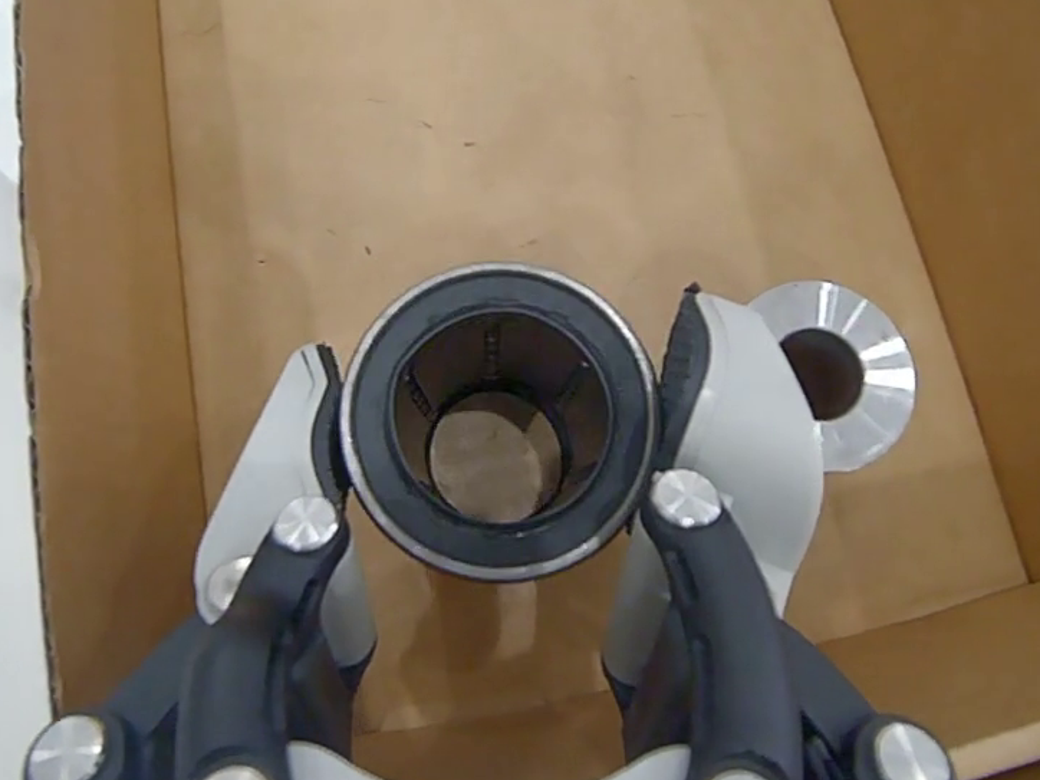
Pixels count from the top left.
1. Which one is deeper in the image, the flange or the bearing? Reply in plain English.
Between the flange and the bearing, the one that lies farther from the camera is the flange.
2. Can you tell whether the bearing is broader than 30 mm? Answer yes or no.
Yes.
